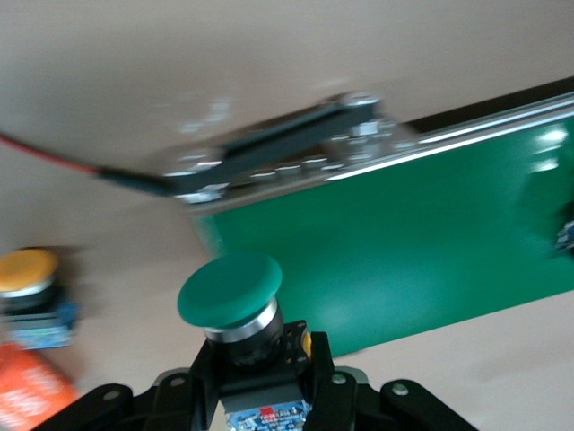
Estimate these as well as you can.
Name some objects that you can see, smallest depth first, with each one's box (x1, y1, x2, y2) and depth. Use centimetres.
- green conveyor belt: [196, 119, 574, 355]; 21.8 cm
- yellow push button: [0, 249, 58, 297]; 24.1 cm
- orange packet: [0, 343, 77, 431]; 29.2 cm

